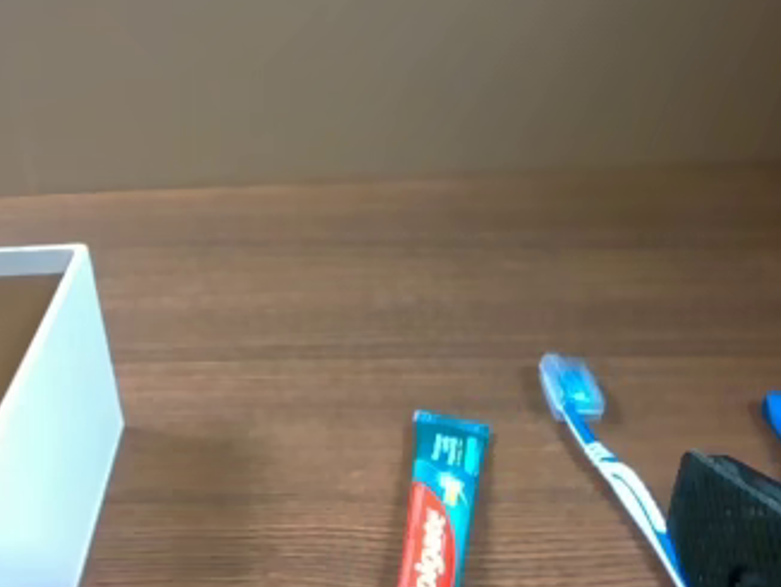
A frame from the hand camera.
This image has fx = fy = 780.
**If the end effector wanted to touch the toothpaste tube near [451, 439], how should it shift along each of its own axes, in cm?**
right by 5.8, down by 17.0 and forward by 20.1

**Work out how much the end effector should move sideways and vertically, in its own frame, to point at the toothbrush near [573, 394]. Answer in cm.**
right by 12.1 and down by 16.7

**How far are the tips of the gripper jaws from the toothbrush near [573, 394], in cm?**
30.8

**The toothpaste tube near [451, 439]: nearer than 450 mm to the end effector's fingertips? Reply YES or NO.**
YES

